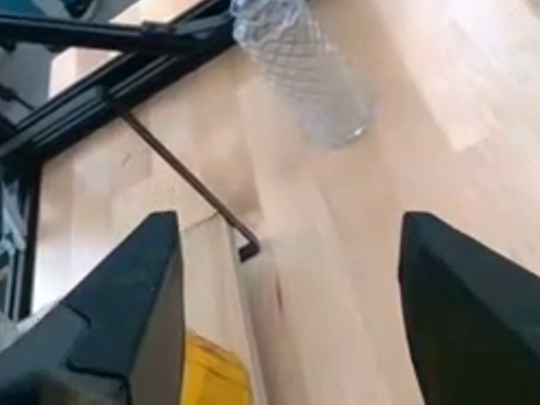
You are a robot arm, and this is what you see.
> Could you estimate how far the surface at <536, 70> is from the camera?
Approximately 18.8 inches.
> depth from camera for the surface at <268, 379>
Approximately 17.9 inches.
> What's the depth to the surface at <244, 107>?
Approximately 24.3 inches.
